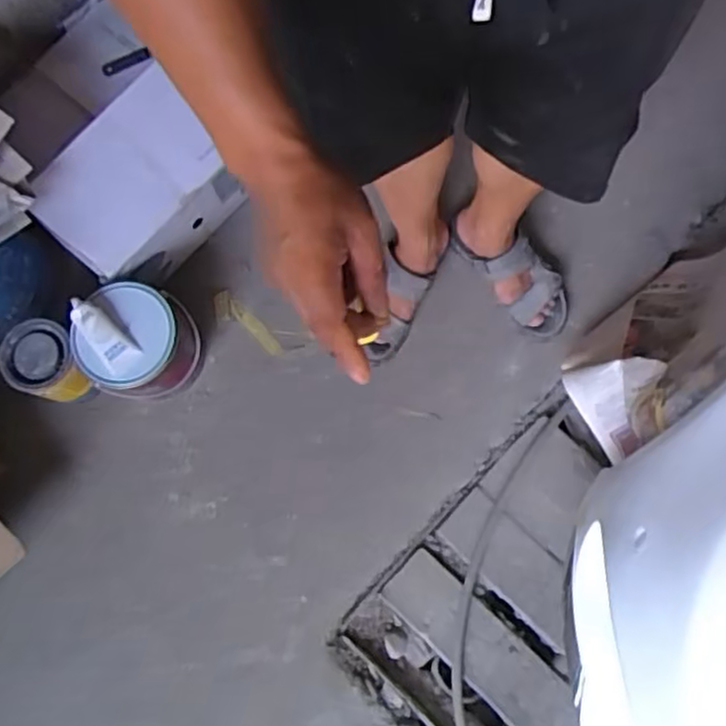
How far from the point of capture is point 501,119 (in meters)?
0.712

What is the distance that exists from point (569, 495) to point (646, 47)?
73.1cm

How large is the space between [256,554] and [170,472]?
0.636 feet

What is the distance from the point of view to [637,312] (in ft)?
3.674

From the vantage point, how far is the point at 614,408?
101.0 centimetres

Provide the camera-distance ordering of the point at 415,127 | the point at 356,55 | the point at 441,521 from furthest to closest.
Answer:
the point at 441,521 → the point at 415,127 → the point at 356,55

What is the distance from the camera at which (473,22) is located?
0.495 metres

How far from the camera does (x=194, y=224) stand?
1117 mm

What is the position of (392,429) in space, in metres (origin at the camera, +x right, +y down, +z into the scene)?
(0.048, 0.110, 1.131)

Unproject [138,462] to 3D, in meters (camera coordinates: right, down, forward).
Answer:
(-0.361, 0.159, 1.108)

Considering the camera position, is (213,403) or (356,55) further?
(213,403)

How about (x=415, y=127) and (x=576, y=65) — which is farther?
(x=415, y=127)

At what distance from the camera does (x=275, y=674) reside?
108.1cm

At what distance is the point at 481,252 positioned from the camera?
3.645 feet

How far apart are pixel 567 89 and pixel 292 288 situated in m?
0.362

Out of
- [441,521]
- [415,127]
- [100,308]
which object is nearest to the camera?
[415,127]

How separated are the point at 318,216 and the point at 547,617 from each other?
2.920 ft

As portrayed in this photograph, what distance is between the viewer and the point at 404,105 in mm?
691

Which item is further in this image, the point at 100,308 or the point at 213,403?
the point at 213,403

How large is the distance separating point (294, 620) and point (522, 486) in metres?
0.424

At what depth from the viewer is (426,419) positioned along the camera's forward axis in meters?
1.135

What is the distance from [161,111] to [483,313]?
59.5 centimetres

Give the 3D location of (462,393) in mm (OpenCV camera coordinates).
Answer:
(164, 51, 1143)
